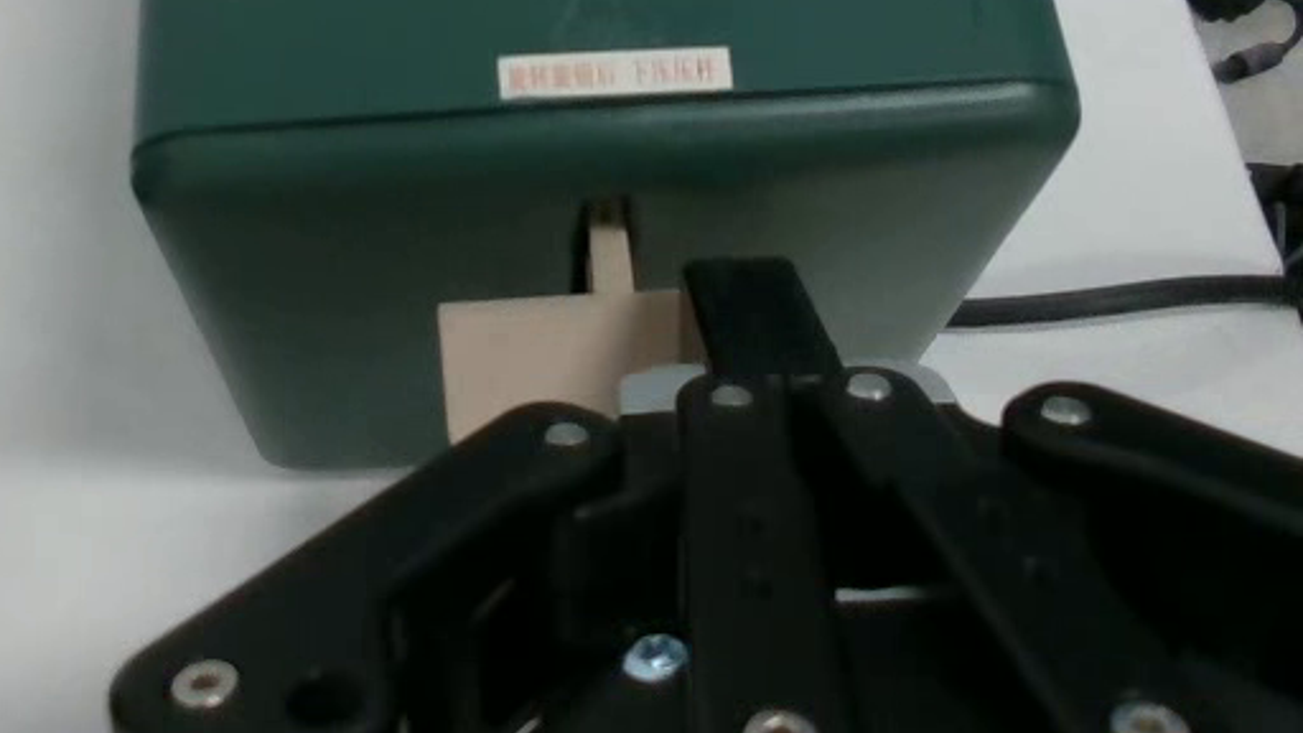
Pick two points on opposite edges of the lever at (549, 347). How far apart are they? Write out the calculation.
Real size ≈ 3.0 cm
Edge pixels: (446, 411), (642, 291)
Apparent size = √((642 - 446)² + (411 - 291)²) = 230 px
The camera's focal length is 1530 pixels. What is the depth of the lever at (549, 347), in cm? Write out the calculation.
Distance from the camera = focal length × real size / apparent size = 1530 × 3.0 / 230 = 20.0 cm
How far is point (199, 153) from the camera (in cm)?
19.0
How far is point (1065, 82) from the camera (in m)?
0.198
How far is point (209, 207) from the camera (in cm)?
19.4
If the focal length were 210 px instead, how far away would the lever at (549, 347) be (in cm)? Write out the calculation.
Distance from the camera = focal length × real size / apparent size = 210 × 3.0 / 230 = 2.7 cm
